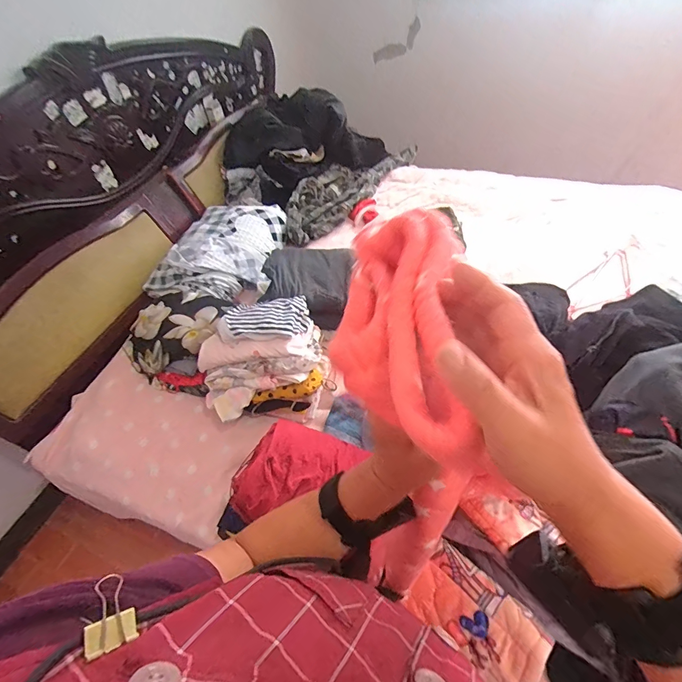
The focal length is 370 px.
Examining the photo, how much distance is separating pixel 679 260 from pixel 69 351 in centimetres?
197.5

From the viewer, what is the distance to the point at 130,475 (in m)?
0.956

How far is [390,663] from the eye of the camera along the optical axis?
9.75 inches

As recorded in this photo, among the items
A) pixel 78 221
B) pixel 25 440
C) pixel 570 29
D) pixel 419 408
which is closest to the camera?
pixel 419 408

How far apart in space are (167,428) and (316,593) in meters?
0.868

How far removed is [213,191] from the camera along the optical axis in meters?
1.565

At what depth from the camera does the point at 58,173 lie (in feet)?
3.826

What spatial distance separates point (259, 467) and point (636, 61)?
106.59 inches

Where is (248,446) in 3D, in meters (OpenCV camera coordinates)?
(-0.242, 0.275, 0.959)

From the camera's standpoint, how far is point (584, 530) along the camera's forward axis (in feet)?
0.630

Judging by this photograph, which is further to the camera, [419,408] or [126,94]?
[126,94]

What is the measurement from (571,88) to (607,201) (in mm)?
1074

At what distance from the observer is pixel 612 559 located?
0.188m

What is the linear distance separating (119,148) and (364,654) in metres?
1.590

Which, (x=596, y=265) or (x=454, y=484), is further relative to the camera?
(x=596, y=265)

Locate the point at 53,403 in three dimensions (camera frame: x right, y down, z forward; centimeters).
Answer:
(-91.3, 19.9, 116.3)

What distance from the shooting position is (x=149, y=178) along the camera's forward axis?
1.409 m

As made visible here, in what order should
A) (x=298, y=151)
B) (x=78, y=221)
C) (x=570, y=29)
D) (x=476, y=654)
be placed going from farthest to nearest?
(x=570, y=29) → (x=298, y=151) → (x=78, y=221) → (x=476, y=654)

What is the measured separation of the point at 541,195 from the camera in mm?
1585

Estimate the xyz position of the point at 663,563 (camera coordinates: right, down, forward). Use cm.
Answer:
(15.7, 10.8, 17.9)

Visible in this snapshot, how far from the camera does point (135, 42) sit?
4.067ft

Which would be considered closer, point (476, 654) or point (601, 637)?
point (601, 637)

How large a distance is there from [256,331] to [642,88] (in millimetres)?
2513
